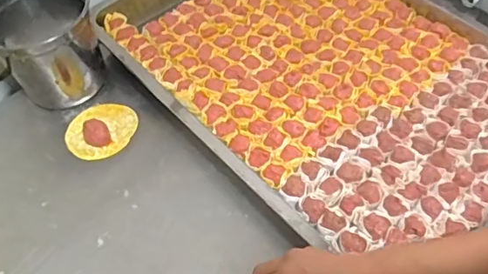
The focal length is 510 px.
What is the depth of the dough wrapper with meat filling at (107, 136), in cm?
65.6
